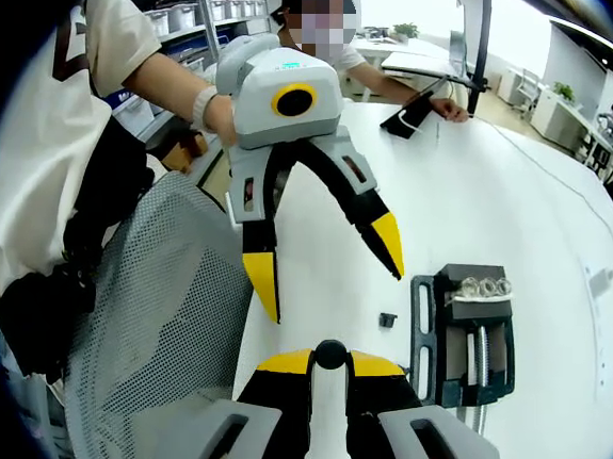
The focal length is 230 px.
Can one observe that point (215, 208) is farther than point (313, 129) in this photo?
Yes

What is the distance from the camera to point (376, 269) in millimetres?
251

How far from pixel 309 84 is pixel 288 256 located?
20.6 cm

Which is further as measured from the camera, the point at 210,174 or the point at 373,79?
the point at 210,174

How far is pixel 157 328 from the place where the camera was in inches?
7.16

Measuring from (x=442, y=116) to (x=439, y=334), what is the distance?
1.843 feet

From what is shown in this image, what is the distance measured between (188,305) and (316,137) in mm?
218

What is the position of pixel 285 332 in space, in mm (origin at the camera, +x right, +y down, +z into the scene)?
(-24, 110, 223)

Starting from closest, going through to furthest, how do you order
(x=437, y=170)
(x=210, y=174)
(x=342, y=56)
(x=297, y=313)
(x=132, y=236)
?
1. (x=132, y=236)
2. (x=297, y=313)
3. (x=437, y=170)
4. (x=342, y=56)
5. (x=210, y=174)

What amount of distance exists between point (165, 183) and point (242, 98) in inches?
5.52

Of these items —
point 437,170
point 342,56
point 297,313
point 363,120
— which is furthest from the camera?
point 342,56

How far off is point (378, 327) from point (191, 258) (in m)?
0.223

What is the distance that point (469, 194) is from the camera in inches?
11.85

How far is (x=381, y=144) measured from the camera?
405 millimetres

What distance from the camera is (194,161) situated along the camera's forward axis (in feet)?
5.382

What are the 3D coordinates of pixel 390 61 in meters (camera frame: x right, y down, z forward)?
(0.254, -0.549, 0.540)

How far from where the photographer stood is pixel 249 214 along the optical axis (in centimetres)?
14.6

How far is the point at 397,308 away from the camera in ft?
0.718

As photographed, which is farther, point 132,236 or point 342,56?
point 342,56

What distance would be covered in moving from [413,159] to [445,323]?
0.298 metres

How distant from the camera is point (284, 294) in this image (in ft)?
0.822

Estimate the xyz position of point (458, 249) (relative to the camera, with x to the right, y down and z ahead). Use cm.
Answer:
(19.9, 2.4, 24.7)

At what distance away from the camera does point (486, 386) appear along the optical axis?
0.118m
